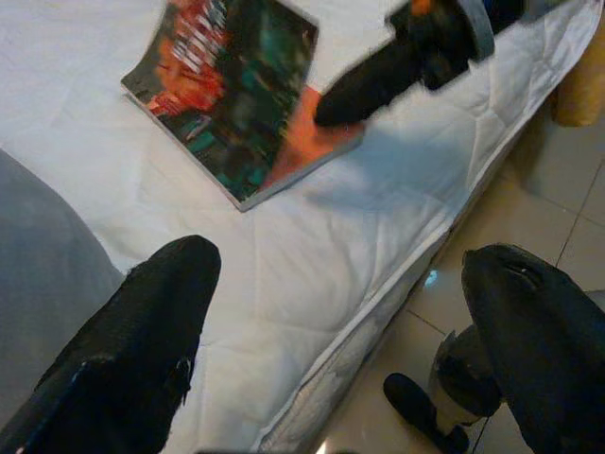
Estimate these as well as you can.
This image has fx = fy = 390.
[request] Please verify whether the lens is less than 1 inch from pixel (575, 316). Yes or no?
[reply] No.
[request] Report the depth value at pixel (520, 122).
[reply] 19.9 inches.
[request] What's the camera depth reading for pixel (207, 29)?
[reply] 13.6 inches.
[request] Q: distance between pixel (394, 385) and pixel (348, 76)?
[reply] 27.6 inches.
